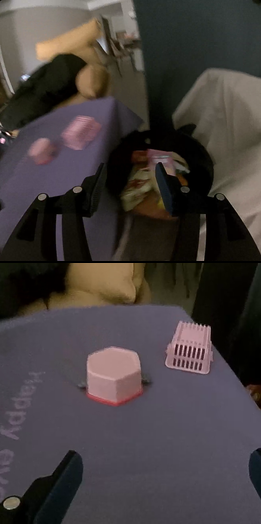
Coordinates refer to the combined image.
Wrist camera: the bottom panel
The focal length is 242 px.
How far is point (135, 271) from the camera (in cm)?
51.5
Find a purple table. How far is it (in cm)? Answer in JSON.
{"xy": [128, 494], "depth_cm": 17.9}
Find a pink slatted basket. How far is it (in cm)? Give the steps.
Pixel: (190, 351)
Edge pixels: (169, 343), (212, 352)
Size in pixels = sqrt((212 - 169)**2 + (352 - 343)**2) = 44 px
Actual size ~ 5.7 cm
Depth = focal length * actual size / size in pixels = 242 * 5.7 / 44 = 31.4 cm
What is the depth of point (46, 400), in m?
0.249
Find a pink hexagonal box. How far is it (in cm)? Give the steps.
Pixel: (114, 377)
Edge pixels: (86, 376), (142, 376)
Size in pixels = 142 - 86 = 56 px
Actual size ~ 5.9 cm
Depth = focal length * actual size / size in pixels = 242 * 5.9 / 56 = 25.5 cm
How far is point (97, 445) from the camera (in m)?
0.213
